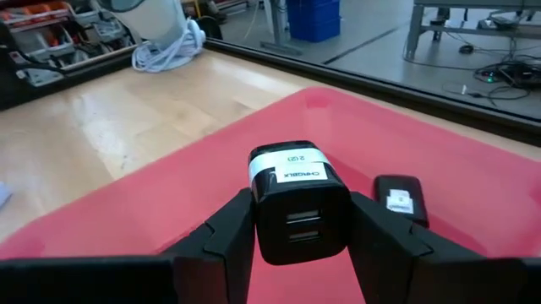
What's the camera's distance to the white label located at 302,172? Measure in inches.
3.7 inches.

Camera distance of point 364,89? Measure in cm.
36.0 centimeters.

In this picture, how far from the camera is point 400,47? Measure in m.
2.696 meters.

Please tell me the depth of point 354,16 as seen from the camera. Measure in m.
3.735 meters.

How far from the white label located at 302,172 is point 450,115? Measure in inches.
10.5 inches.

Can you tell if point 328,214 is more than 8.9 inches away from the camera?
No.

